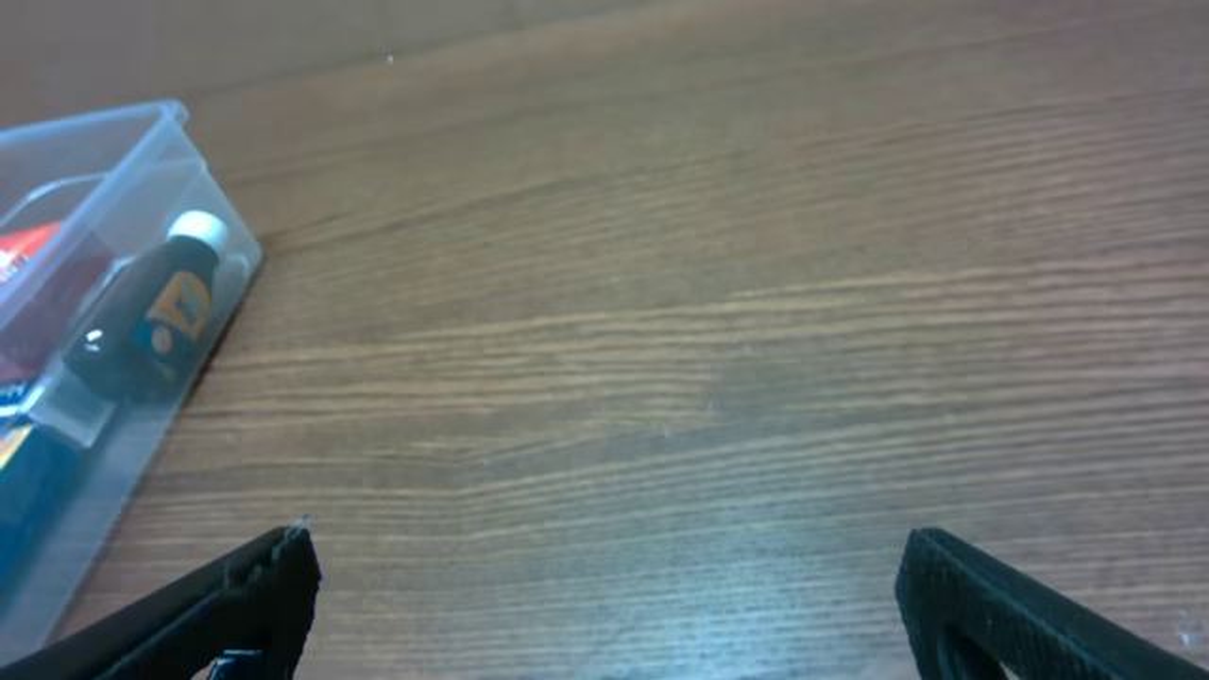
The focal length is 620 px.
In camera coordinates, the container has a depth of 30.7 cm.
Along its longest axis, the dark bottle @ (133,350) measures 11.7 cm.
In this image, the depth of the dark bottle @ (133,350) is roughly 30.0 cm.
